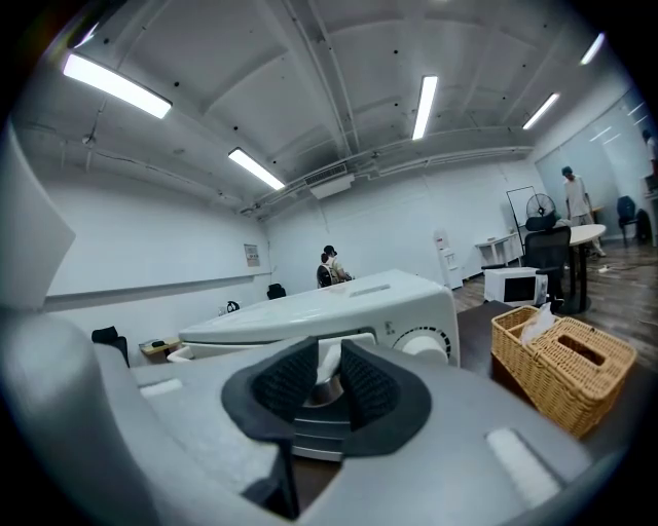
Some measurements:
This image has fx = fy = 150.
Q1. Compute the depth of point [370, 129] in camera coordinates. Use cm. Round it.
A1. 255 cm

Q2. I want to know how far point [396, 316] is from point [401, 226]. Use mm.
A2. 3683 mm

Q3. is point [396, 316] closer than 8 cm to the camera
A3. no

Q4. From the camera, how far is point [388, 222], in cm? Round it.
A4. 340 cm

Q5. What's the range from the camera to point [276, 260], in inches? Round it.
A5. 163 in

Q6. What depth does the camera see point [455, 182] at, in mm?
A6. 2922 mm

